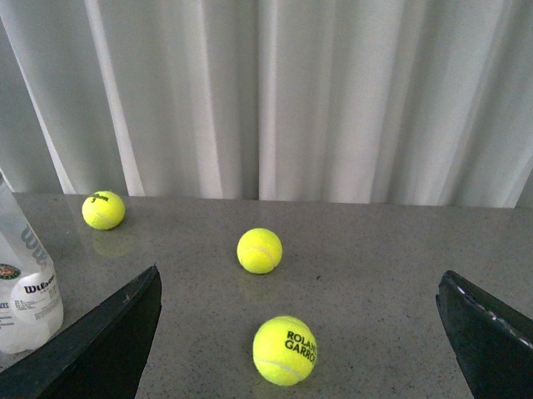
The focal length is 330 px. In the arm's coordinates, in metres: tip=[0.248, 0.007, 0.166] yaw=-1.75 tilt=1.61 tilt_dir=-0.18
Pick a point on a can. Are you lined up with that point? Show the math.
Can: at (25, 291)
Where the gripper would land if it went straight down: below the image
Error right in the image ~ -0.264 m
Error up in the image ~ 0.181 m
Image right, in the arm's axes = (cos(yaw), sin(yaw)) = (cos(-1.75), sin(-1.75)) = (-0.178, -0.984)
Image up, in the arm's axes = (-sin(yaw), cos(yaw)) = (0.984, -0.178)
Move = error right * image right + error up * image up = -0.264 * (-0.178, -0.984) + 0.181 * (0.984, -0.178) = (0.225, 0.228) m
Goal = tip + move = (0.248, 0.007) + (0.225, 0.228) = (0.473, 0.235) m
Length of the move = sqrt(0.225**2 + 0.228**2) = 0.320 m
Lined up (within 0.02 m)? 0.320 >= 0.02, so no
